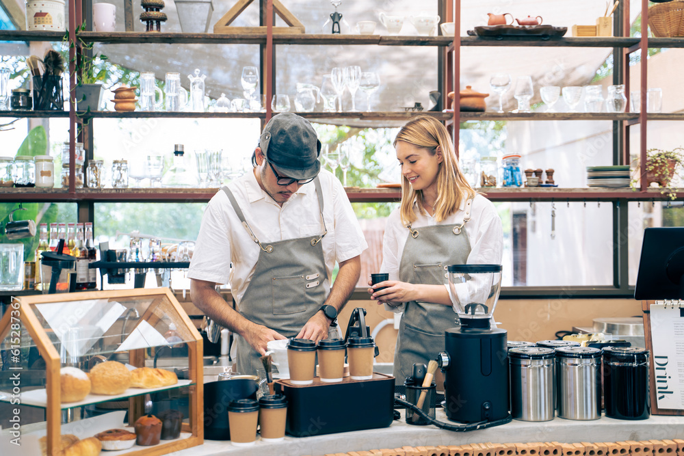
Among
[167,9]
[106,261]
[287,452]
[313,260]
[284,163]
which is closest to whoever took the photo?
[287,452]

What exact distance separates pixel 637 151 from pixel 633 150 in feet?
0.10

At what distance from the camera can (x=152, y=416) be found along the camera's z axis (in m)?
1.33

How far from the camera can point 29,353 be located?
1209mm

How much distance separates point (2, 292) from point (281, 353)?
7.16ft

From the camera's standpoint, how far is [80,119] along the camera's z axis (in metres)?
3.06

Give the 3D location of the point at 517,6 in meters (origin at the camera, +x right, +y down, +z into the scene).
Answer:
(1.06, -1.34, 3.54)

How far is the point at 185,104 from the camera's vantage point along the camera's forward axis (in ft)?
10.3

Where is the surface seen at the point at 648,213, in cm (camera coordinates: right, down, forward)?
(188, -9, 360)

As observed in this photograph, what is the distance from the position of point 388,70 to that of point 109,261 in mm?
1929

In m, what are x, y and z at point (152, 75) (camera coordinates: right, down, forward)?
(-1.00, -0.81, 3.11)

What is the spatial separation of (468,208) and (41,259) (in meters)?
2.07

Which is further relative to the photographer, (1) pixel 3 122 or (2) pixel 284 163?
(1) pixel 3 122

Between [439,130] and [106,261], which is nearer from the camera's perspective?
[439,130]

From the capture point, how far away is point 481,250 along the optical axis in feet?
6.50

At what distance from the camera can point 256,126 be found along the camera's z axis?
3455 millimetres

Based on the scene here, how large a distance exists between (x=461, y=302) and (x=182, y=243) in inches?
71.2

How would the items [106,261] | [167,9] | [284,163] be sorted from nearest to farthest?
[284,163] < [106,261] < [167,9]

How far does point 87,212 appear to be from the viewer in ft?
10.7

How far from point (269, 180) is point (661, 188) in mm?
2360

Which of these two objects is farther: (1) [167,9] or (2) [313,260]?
(1) [167,9]

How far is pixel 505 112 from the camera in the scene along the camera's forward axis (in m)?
3.19

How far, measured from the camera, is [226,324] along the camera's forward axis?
187cm
